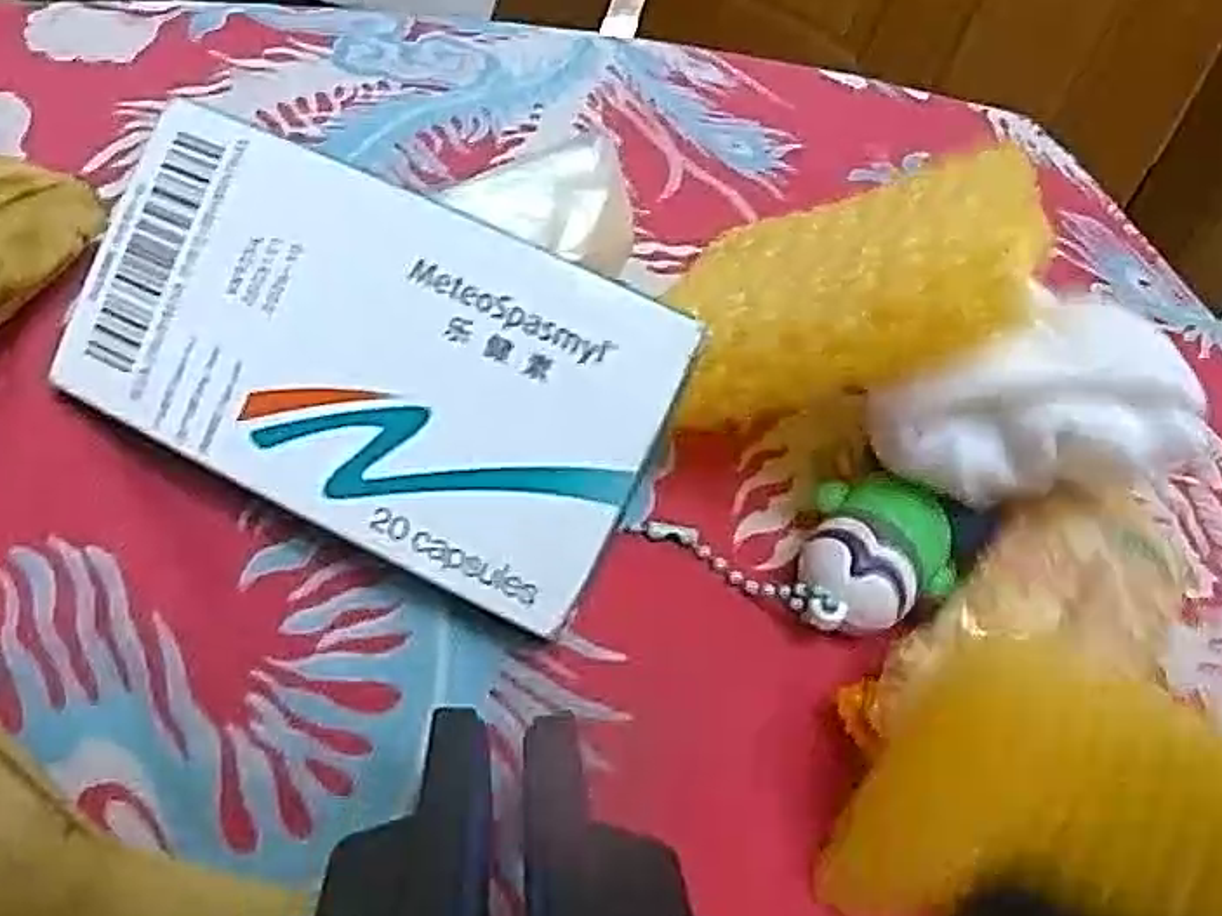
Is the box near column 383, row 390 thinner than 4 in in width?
yes
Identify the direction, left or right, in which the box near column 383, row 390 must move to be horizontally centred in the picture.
right
